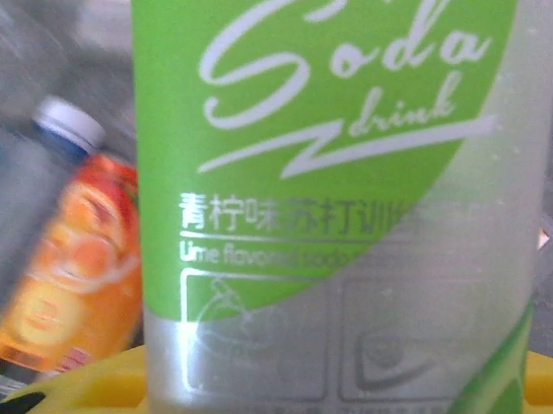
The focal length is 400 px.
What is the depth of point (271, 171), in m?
0.052
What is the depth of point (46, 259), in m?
0.180
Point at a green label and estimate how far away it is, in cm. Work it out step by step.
Pixel: (312, 91)
Endpoints: (141, 140), (463, 140)
Apparent size = 463 - 141 = 322 px
True size ≈ 4.4 cm
Distance = focal length * true size / apparent size = 400 * 4.4 / 322 = 5.5 cm
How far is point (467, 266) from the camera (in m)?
0.053
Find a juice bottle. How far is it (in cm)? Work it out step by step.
Pixel: (343, 117)
Endpoints: (142, 203), (539, 203)
Apparent size = 539 - 142 = 397 px
True size ≈ 5.6 cm
Distance = focal length * true size / apparent size = 400 * 5.6 / 397 = 5.6 cm
